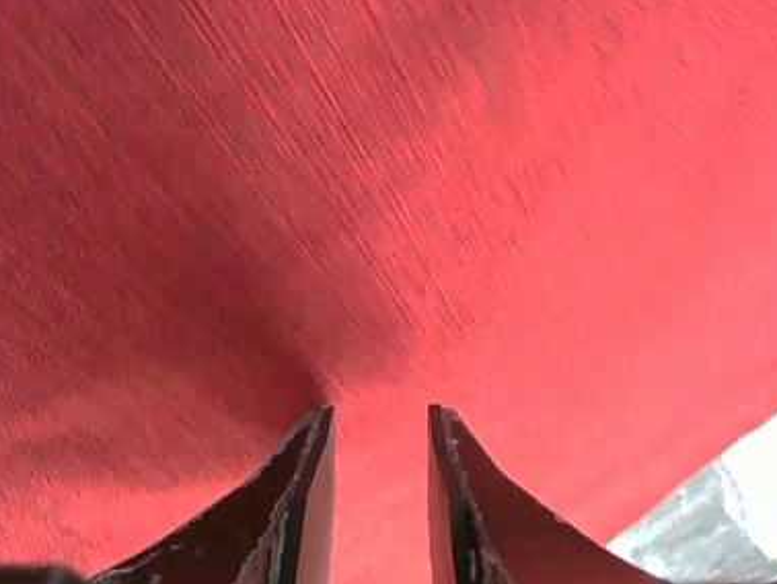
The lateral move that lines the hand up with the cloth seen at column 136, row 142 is 2.8 cm left.
